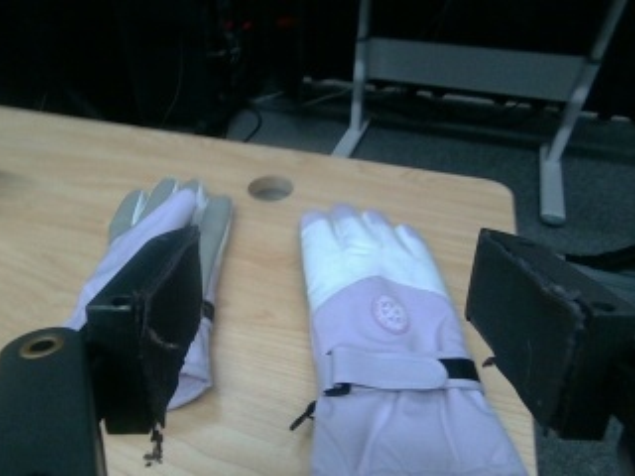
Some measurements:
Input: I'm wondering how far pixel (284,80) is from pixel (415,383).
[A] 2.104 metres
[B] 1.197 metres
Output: [A] 2.104 metres
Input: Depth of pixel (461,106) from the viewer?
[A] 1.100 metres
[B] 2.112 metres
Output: [B] 2.112 metres
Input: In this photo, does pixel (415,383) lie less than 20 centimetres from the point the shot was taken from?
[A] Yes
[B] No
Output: [B] No
